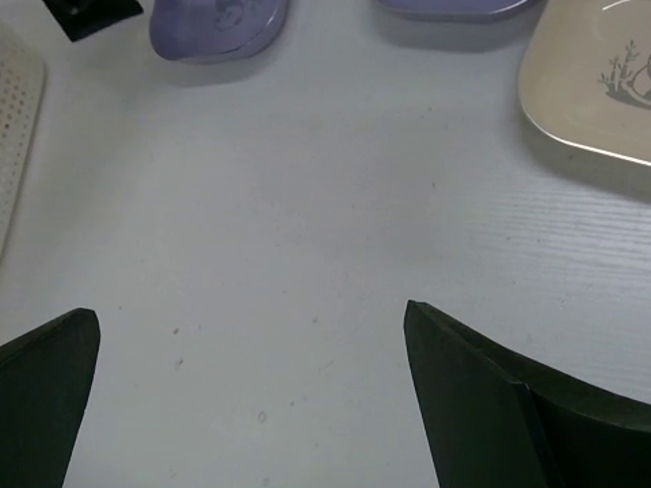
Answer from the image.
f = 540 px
Rotating the image by a half turn, which half holds the cream plate @ <612, 61>, left or right? -> left
If a grasp were aimed at the exact centre of this view, on which side of the gripper would the cream plate @ <612, 61> be, right or left? -> right
